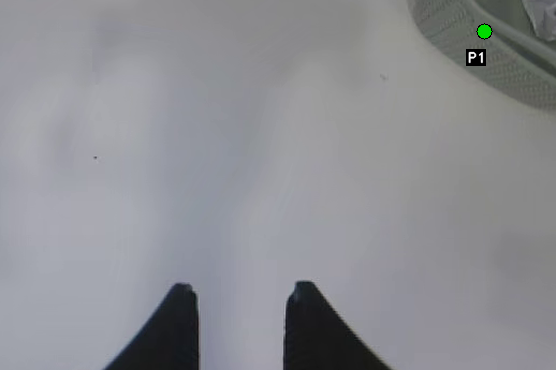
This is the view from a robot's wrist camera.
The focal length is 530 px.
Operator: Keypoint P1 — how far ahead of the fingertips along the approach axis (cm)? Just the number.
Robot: 17.7
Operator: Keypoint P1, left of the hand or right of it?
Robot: right
